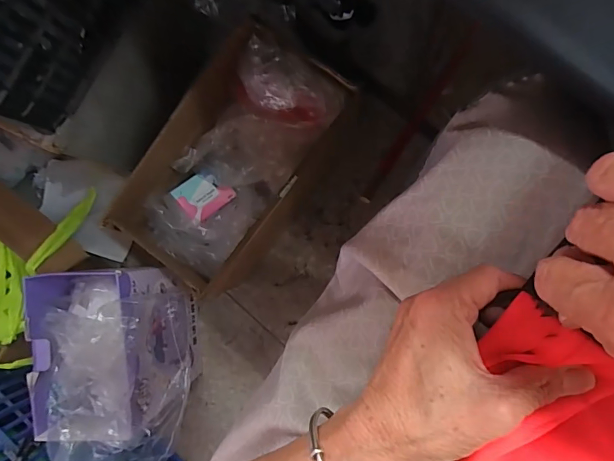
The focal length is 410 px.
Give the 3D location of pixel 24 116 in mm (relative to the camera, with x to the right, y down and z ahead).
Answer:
(-382, -154, 550)

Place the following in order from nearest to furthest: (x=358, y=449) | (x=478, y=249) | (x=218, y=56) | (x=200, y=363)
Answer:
(x=358, y=449) < (x=478, y=249) < (x=218, y=56) < (x=200, y=363)

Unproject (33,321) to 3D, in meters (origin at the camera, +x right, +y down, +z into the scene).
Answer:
(-0.483, 0.162, 0.719)

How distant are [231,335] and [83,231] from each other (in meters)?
0.43

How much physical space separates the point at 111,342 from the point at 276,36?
1.869ft

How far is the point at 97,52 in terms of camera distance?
24.10 inches

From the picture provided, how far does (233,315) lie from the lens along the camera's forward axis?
1.02 metres

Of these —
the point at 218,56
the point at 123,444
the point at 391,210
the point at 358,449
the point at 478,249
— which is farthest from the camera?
the point at 218,56

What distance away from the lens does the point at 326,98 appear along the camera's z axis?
0.70 metres

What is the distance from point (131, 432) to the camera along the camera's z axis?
684mm

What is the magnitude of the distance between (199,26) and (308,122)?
295 millimetres

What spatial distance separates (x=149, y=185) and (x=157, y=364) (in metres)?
0.35

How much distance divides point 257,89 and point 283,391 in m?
0.54

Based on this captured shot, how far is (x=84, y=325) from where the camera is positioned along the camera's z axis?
2.196 feet

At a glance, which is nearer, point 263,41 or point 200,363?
point 263,41

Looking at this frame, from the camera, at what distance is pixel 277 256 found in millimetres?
1009

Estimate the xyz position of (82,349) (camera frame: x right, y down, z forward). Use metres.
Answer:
(-0.354, 0.188, 0.641)

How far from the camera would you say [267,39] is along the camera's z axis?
0.69m

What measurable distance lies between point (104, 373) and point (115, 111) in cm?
46.4

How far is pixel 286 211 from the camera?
946mm

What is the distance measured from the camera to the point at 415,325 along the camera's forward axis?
0.22m

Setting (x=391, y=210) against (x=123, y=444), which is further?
(x=123, y=444)

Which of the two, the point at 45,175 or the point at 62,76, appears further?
the point at 45,175
